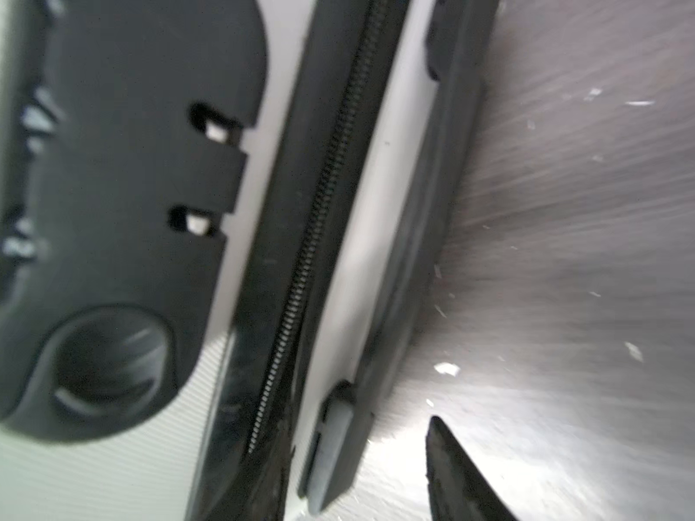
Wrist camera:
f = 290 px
The side-to-side move that centers the gripper on the zipper is 0.4 cm to the right.
Relative to where the jaws point in the wrist view, the zipper is 10.3 cm up.
Measured along the approach axis, the fingertips are short of the zipper by 4.7 cm.
